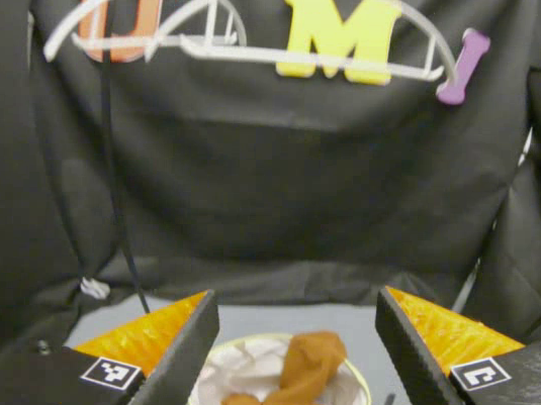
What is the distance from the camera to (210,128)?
81.3 cm

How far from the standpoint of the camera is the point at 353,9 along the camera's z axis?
617 millimetres

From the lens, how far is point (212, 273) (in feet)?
4.01

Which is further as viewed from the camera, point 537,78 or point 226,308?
point 226,308

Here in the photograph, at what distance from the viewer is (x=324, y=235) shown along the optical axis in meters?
1.07

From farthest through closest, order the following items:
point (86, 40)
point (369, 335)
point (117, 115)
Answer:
1. point (369, 335)
2. point (117, 115)
3. point (86, 40)

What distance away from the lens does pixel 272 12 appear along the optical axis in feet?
2.06

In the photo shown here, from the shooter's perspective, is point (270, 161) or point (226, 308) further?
point (226, 308)

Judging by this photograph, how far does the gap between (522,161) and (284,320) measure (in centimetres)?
105.8

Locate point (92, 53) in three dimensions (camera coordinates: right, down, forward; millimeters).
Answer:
(-465, -400, 636)

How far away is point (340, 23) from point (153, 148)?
62.9 cm

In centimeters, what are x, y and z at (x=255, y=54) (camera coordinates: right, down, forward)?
(-4.3, -39.8, 68.7)

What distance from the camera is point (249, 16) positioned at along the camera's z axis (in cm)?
63.2

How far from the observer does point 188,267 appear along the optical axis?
119.8cm

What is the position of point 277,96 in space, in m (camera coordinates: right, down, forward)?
(0.015, -0.300, 0.761)

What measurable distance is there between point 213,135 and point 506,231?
3.150 feet

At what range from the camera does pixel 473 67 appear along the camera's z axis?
689mm

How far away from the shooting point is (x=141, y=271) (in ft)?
3.94

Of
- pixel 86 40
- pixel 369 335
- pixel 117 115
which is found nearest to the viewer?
pixel 86 40

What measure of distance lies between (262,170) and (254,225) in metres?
0.24

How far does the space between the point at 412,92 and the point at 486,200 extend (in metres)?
0.49

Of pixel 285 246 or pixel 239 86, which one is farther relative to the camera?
pixel 285 246

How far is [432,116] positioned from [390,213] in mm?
387
